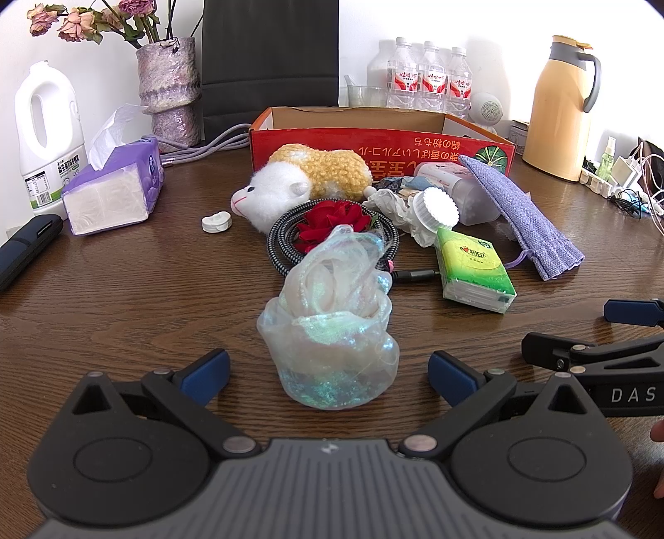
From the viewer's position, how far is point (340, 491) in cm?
4.7

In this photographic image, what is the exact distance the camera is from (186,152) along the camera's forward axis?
1.598 feet

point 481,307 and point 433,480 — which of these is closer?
point 433,480

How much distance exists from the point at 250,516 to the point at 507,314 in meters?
0.204

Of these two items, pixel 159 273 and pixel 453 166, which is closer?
pixel 159 273

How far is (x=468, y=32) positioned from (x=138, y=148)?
0.708 metres

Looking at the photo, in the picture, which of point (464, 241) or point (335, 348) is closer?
point (335, 348)

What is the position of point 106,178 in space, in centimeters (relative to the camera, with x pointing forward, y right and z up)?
(24.4, -23.1, 10.2)

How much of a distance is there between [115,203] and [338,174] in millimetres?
236

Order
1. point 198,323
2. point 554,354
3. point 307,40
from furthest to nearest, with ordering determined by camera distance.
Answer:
1. point 307,40
2. point 198,323
3. point 554,354

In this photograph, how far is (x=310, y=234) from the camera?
0.689 feet

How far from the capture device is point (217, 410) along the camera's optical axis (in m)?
0.137

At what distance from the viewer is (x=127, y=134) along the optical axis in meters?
0.582

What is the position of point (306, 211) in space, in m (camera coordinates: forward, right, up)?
(0.231, -0.019, 0.050)

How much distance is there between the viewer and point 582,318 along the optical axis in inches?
7.20

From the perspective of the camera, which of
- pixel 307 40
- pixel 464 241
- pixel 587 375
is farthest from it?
pixel 307 40

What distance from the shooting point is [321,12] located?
0.394 metres

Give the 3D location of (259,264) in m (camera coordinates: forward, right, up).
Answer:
(0.230, -0.054, 0.010)

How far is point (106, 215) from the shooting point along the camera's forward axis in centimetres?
26.7

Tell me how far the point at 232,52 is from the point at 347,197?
415 millimetres

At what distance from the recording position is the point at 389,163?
33.5cm

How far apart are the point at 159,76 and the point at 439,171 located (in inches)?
21.02

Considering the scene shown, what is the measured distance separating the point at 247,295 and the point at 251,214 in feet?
0.238
